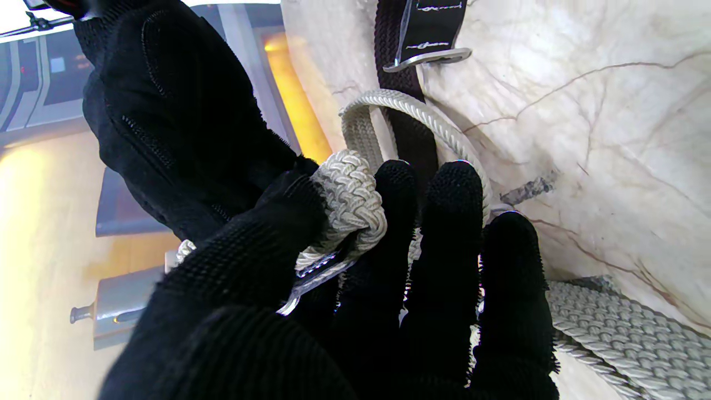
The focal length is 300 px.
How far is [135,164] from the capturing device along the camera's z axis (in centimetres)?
11.2

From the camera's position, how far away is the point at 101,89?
4.66 inches

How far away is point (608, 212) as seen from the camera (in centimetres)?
12.6

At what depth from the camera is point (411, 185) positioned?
0.11 m

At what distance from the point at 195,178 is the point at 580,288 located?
182mm

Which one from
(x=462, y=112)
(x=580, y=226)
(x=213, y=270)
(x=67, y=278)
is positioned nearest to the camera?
(x=213, y=270)

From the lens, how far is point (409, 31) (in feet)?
0.54

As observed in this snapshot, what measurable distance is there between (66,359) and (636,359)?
1.789ft

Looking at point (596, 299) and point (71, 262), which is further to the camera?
point (71, 262)

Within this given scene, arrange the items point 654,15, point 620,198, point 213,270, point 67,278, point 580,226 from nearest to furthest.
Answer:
point 213,270 → point 654,15 → point 620,198 → point 580,226 → point 67,278

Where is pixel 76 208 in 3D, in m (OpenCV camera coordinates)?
(-0.455, -0.003, 0.504)

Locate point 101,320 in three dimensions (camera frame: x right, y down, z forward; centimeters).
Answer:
(-33.3, 14.8, 40.6)

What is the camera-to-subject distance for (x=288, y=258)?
0.248 ft

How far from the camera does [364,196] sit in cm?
9.9

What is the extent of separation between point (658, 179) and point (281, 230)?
5.14 inches

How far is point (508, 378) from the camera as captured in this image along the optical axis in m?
0.09

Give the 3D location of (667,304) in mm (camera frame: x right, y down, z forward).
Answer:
(123, 36, 114)

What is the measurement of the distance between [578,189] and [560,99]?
0.04m

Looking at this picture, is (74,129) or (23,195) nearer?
(23,195)

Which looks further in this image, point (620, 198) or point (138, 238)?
point (138, 238)

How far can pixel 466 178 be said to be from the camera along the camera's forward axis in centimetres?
10.0

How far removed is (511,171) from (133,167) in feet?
0.60

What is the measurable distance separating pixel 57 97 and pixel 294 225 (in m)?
0.92
